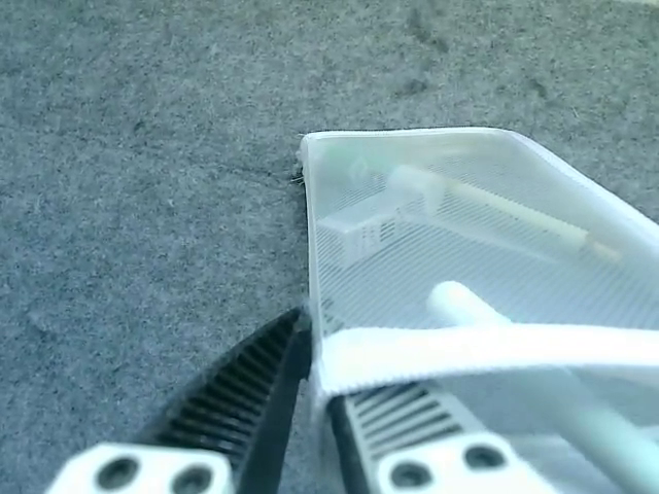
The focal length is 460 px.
Prompt: Camera distance of the long white stick at (512, 209)?
Options: 255 mm | 161 mm | 404 mm
Response: 255 mm

Prompt: Is the separation between the spot at (321, 180) and the camera under 120 mm?
Options: Yes | No
Response: No

Prompt: Could you estimate how far the spot at (578, 148) is from the camera?
Options: 268 mm | 157 mm | 456 mm | 776 mm
Response: 268 mm

